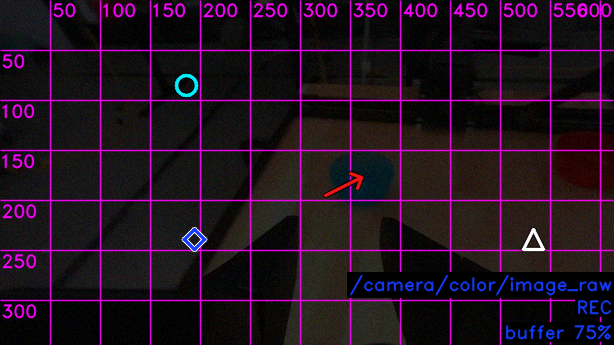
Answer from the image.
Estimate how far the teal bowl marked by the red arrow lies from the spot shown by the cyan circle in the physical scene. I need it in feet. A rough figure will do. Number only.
9
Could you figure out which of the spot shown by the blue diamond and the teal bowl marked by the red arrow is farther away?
spot shown by the blue diamond
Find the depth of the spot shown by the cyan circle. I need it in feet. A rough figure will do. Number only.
10
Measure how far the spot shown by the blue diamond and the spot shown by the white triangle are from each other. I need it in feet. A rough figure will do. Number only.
5
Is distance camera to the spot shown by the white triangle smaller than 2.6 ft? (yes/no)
Yes
